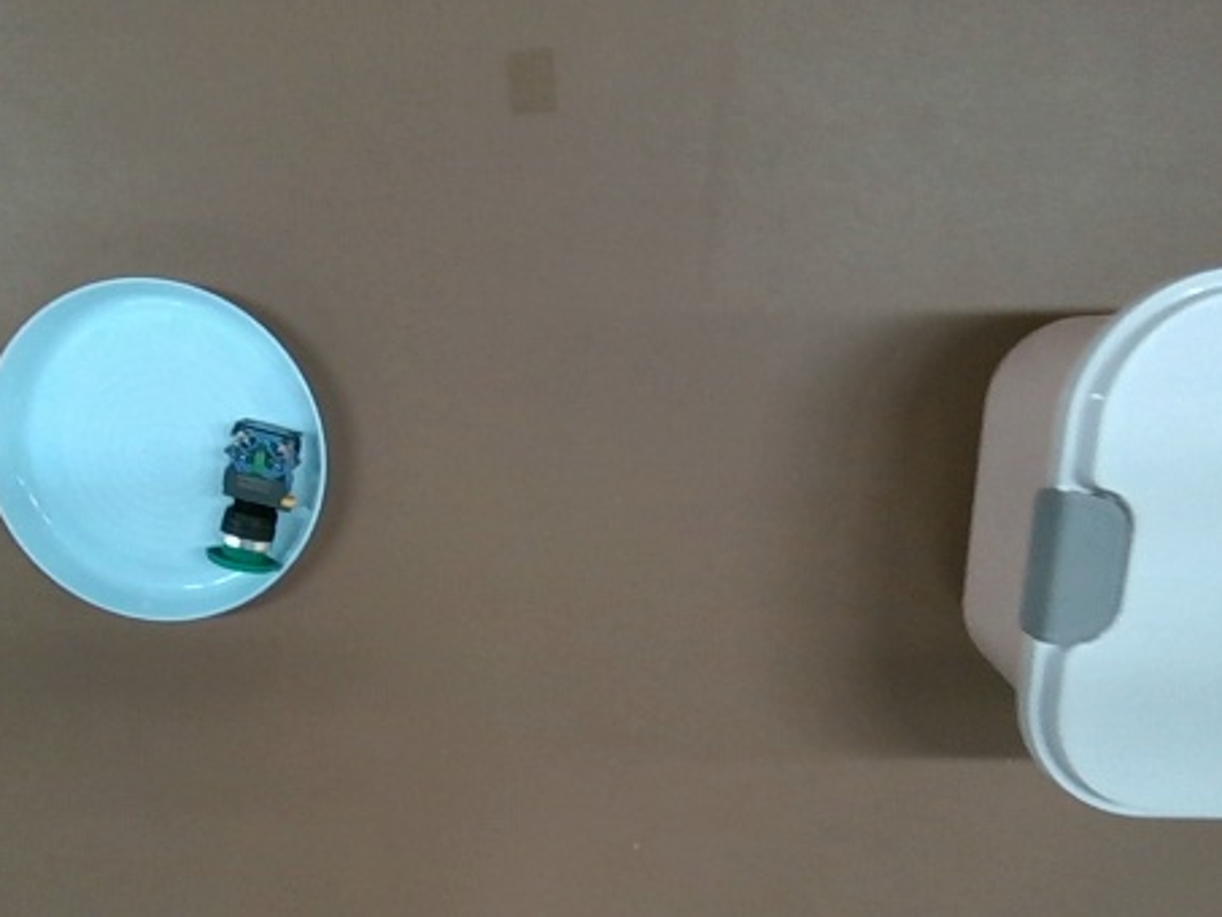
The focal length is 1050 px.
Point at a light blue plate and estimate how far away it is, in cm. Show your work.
Pixel: (120, 387)
Edges: (153, 281), (153, 618)
Size in pixels = 618 - 281 = 337 px
Physical size ≈ 18.1 cm
Distance = focal length * physical size / size in pixels = 1050 * 18.1 / 337 = 56.4 cm
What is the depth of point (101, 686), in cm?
61.1
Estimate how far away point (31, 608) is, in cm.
59.8
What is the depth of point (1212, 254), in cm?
53.5
